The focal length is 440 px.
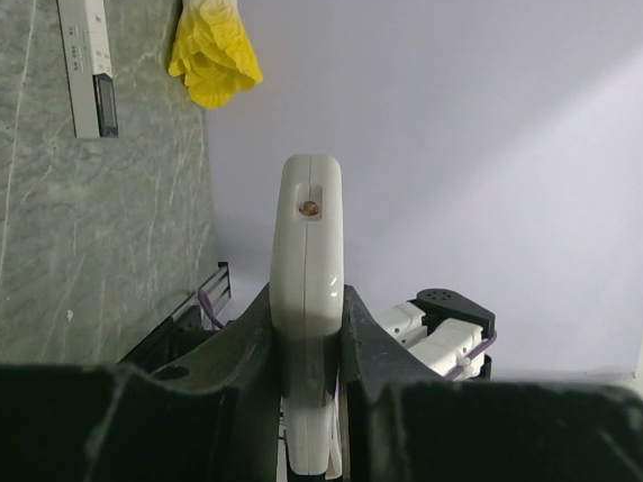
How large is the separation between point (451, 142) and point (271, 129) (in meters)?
0.323

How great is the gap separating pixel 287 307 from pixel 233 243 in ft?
2.428

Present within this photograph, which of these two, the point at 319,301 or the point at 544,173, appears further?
the point at 544,173

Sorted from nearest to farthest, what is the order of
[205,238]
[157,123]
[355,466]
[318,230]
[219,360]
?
[355,466]
[219,360]
[318,230]
[157,123]
[205,238]

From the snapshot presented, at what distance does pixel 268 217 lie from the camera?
2.665 ft

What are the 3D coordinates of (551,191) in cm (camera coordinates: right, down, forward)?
(43.2, -9.3, 81.0)

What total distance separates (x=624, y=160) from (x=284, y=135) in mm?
631

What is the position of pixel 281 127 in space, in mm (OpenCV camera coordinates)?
(-70, -200, 778)

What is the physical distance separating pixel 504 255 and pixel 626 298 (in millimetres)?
281

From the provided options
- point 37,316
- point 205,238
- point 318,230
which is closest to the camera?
point 318,230

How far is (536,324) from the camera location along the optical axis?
2.875 ft

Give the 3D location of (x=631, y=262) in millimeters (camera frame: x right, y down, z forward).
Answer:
(615, 42, 848)

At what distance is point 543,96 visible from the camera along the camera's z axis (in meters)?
0.770

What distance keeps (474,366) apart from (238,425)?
20.54 inches

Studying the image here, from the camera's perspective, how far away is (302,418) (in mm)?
135

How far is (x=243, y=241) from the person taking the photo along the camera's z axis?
0.822 metres

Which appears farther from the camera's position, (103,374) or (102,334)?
(102,334)

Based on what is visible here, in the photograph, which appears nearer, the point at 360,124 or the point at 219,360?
the point at 219,360

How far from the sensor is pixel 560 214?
2.692ft

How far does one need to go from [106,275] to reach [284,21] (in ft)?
1.765

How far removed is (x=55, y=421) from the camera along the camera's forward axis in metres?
0.032

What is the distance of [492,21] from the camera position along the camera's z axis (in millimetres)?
742

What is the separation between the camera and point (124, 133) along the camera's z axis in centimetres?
46.3
